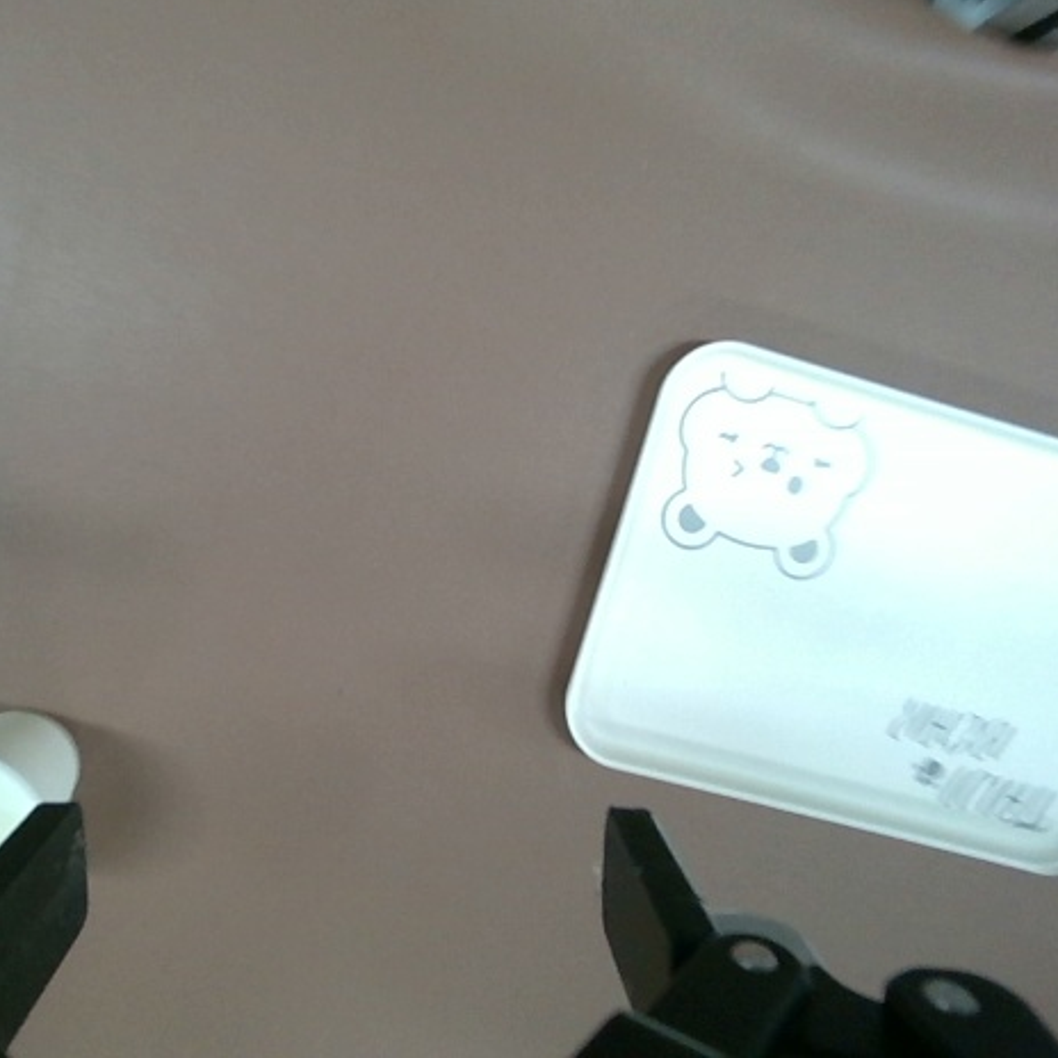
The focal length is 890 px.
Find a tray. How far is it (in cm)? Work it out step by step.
Pixel: (856, 625)
Opposite edges: (827, 820), (930, 402)
Size in the image = sqrt((930 - 827)^2 + (820 - 402)^2) = 431 px
True size: about 22.7 cm
Depth = focal length * true size / size in the image = 890 * 22.7 / 431 = 46.9 cm
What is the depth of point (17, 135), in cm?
41.0
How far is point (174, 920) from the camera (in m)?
0.460
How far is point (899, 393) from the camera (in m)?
0.446
